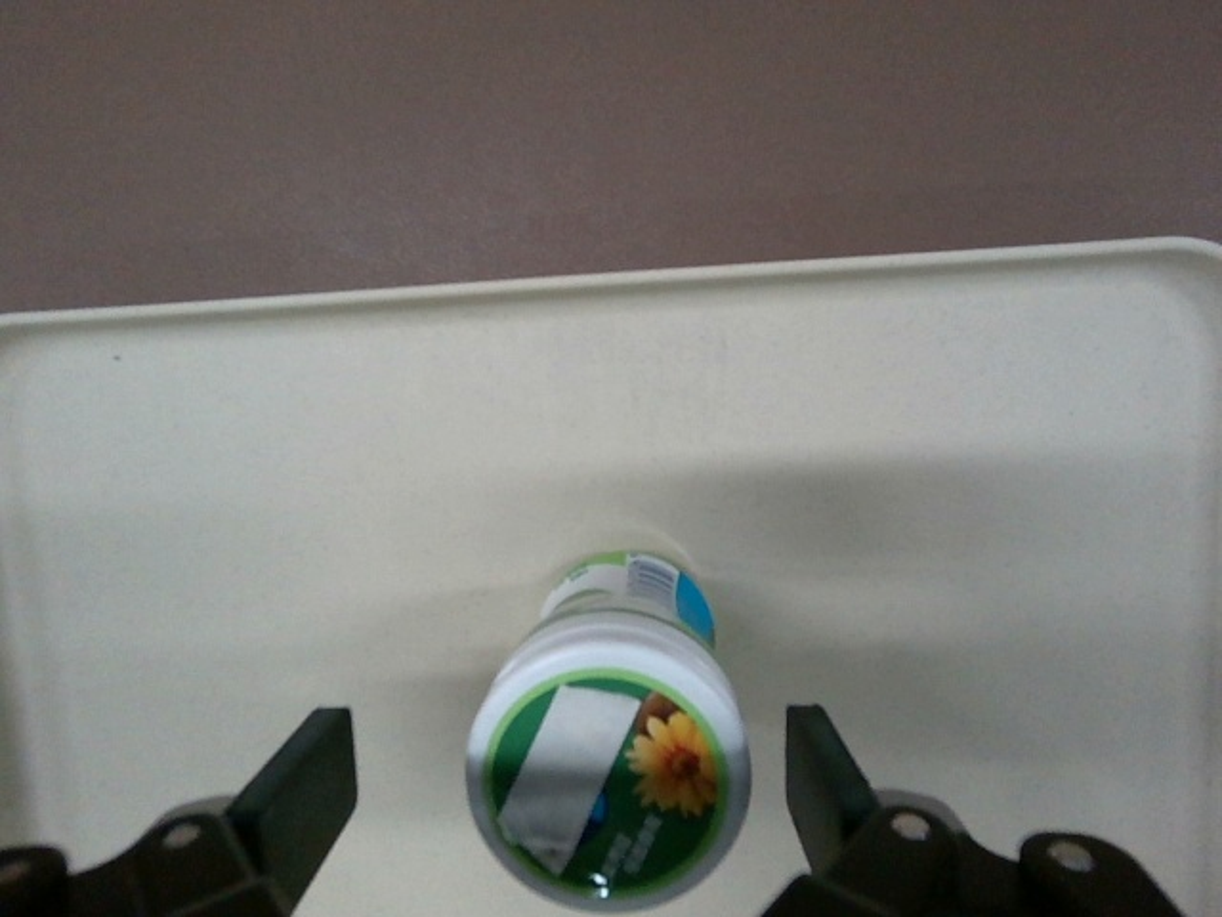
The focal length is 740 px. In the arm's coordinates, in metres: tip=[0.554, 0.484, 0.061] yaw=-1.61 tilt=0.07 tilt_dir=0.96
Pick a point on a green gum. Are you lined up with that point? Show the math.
Green gum: pixel (608, 774)
Where the gripper would land: (573, 712)
Error right in the image ≈ 0.008 m
Error up in the image ≈ -0.005 m
Image right, in the arm's axes = (cos(yaw), sin(yaw)) = (cos(-1.61), sin(-1.61)) = (-0.039, -0.999)
Image up, in the arm's axes = (-sin(yaw), cos(yaw)) = (0.999, -0.039)
Move = error right · image right + error up · image up = 0.008 · (-0.039, -0.999) + (-0.005) · (0.999, -0.039) = (-0.005, -0.008) m
Target = tip + move = (0.554, 0.484) + (-0.005, -0.008) = (0.549, 0.476) m
Length of the move = √((-0.005)² + (-0.008)²) = 0.009 m
Lined up (within 0.02 m)? 0.009 < 0.02, so yes
